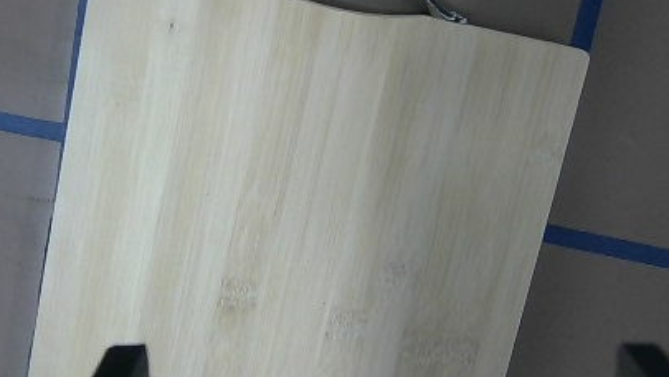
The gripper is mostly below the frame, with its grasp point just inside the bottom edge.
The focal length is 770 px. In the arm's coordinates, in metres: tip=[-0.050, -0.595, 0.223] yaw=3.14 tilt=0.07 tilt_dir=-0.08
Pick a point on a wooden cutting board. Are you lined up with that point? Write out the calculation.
Wooden cutting board: pixel (306, 187)
Where the gripper would land: (376, 160)
Error right in the image ≈ -0.034 m
Error up in the image ≈ -0.013 m
Image right, in the arm's axes = (cos(yaw), sin(yaw)) = (cos(3.14), sin(3.14)) = (-1.000, 0.002)
Image up, in the arm's axes = (-sin(yaw), cos(yaw)) = (-0.002, -1.000)
Move = error right · image right + error up · image up = -0.034 · (-1.000, 0.002) + (-0.013) · (-0.002, -1.000) = (0.034, 0.013) m
Target = tip + move = (-0.050, -0.595) + (0.034, 0.013) = (-0.016, -0.582) m
Length of the move = √(0.034² + 0.013²) = 0.036 m
Lined up (within 0.02 m)? 0.036 ≥ 0.02, so no
